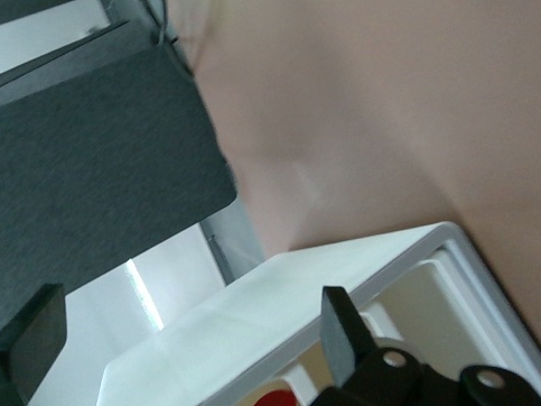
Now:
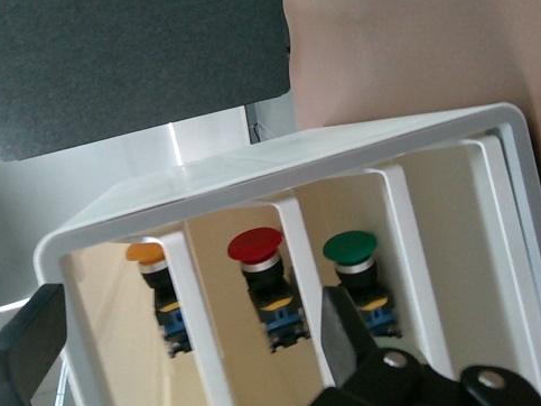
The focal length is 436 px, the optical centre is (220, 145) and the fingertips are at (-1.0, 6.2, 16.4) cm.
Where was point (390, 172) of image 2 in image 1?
[372, 311]
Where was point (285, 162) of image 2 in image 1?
[280, 329]
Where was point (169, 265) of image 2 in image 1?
out of view
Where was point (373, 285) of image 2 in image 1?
out of view
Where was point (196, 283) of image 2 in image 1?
out of view
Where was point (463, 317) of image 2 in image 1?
out of view
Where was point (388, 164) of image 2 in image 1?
[368, 304]
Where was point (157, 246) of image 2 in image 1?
out of view
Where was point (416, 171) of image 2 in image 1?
[392, 299]
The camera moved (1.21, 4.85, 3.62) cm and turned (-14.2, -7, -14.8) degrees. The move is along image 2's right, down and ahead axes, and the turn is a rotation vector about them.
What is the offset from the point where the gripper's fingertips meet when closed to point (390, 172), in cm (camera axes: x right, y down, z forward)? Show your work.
Match in image 1: (372, 311)
Lens distortion: small
With the camera's turn undone = (372, 311) rotated by (14.2, 7, 14.8) degrees = (387, 240)
Disparity in y = 240 - 172 = 68 px
Pixels from centre = 240 - 145 = 95 px
Depth = (focal length * move down - pixels from centre * move ahead) / disparity = (436 * 4.85 - 95 * 3.62) / 68 = (2114.6 - 343.9) / 68 = 1770.7 / 68 = 26.0 cm
Right of the camera = (x - centre x) * depth / focal length = (390 - 220) * 26.0 / 436 = 10.1 cm
Down from the camera = (y - centre y) * depth / focal length = (172 - 145) * 26.0 / 436 = 1.6 cm
From the fingertips = (right, down, depth) - fingertips = (10.1, 1.6, 26.0) - (-1.0, 6.2, 16.4) = (11.1, -4.6, 9.6) cm
Between the fingers? no
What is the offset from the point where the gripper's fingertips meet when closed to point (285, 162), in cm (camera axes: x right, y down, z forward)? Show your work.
Match in image 1: (280, 329)
Lens distortion: small
With the camera's turn undone = (280, 329) rotated by (14.2, 7, 14.8) degrees = (295, 230)
Disparity in y = 230 - 162 = 68 px
Pixels from centre = 230 - 145 = 85 px
Depth = (focal length * move down - pixels from centre * move ahead) / disparity = (436 * 4.85 - 85 * 3.62) / 68 = (2114.6 - 307.7) / 68 = 1806.9 / 68 = 26.6 cm
Right of the camera = (x - centre x) * depth / focal length = (285 - 220) * 26.6 / 436 = 4.0 cm
Down from the camera = (y - centre y) * depth / focal length = (162 - 145) * 26.6 / 436 = 1.0 cm
From the fingertips = (right, down, depth) - fingertips = (4.0, 1.0, 26.6) - (-1.0, 6.2, 16.4) = (5.0, -5.2, 10.2) cm
Between the fingers? no
